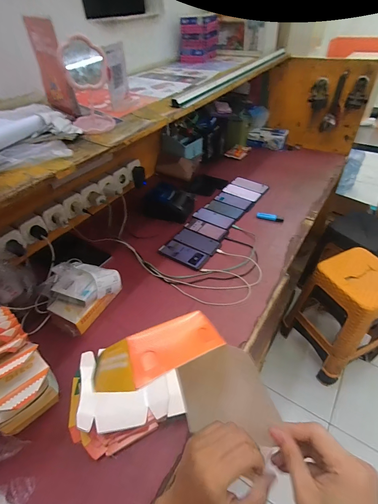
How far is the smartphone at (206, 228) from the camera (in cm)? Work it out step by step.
Edge pixels: (186, 222), (224, 237)
Real size parallel to the image plane ≈ 15.3 cm
Apparent size = √((224 - 186)² + (237 - 222)²) = 41 px
Focal length ≈ 270 px
Distance = focal length · real size / apparent size = 270 · 15.3 / 41 = 100.8 cm
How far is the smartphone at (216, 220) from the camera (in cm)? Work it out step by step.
Edge pixels: (195, 212), (231, 226)
Real size parallel to the image plane ≈ 15.4 cm
Apparent size = √((231 - 195)² + (226 - 212)²) = 39 px
Distance = focal length · real size / apparent size = 270 · 15.4 / 39 = 106.6 cm
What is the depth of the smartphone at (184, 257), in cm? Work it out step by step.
Edge pixels: (163, 245), (204, 264)
Real size parallel to the image plane ≈ 15.5 cm
Apparent size = √((204 - 163)² + (264 - 245)²) = 45 px
Distance = focal length · real size / apparent size = 270 · 15.5 / 45 = 93.0 cm
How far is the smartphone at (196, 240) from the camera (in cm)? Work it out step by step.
Edge pixels: (177, 234), (217, 250)
Real size parallel to the image plane ≈ 15.3 cm
Apparent size = √((217 - 177)² + (250 - 234)²) = 43 px
Distance = focal length · real size / apparent size = 270 · 15.3 / 43 = 96.1 cm
